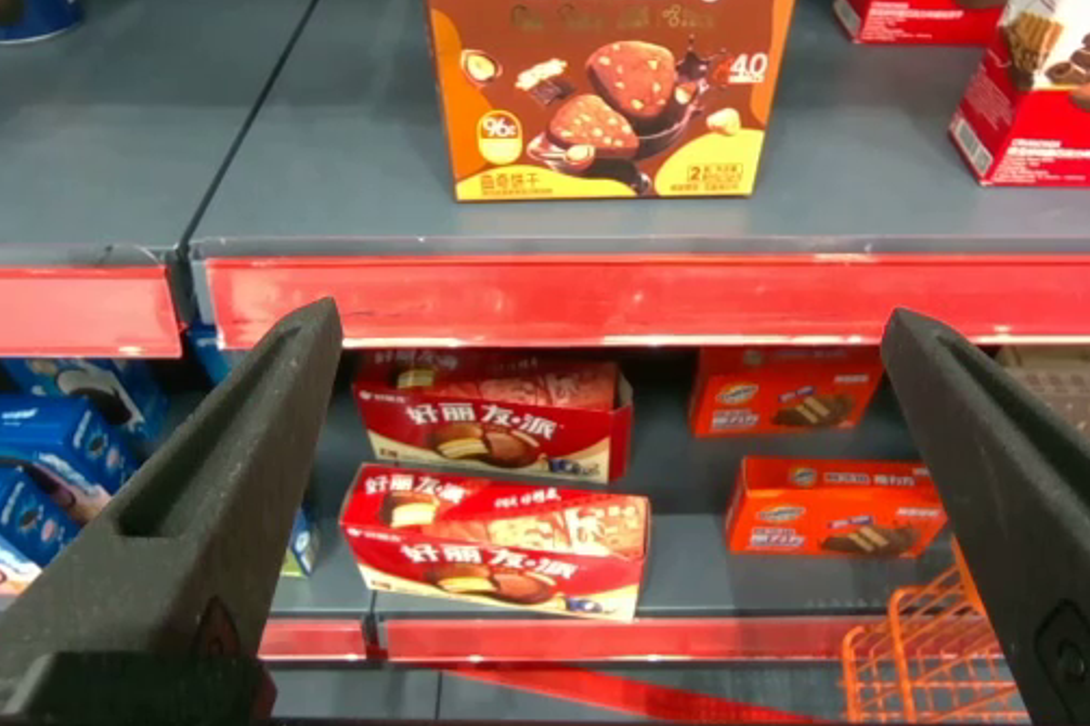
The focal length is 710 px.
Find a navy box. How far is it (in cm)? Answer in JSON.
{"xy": [42, 434], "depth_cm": 53.2}
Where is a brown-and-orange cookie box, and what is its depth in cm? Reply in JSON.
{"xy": [462, 538], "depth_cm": 50.2}
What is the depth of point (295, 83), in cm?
37.8
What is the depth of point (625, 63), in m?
0.26
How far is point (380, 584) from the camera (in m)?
0.57
